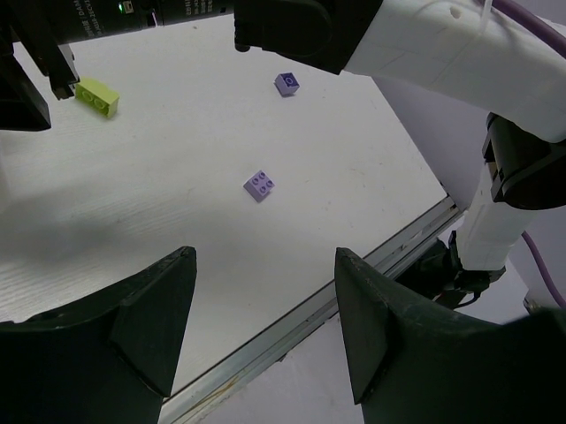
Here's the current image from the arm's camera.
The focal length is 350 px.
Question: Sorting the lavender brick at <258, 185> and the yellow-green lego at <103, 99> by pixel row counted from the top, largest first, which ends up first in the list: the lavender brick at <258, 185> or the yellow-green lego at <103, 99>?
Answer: the lavender brick

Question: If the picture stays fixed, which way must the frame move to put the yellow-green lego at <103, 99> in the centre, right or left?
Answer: left

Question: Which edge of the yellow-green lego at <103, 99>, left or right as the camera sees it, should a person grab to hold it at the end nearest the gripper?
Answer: right

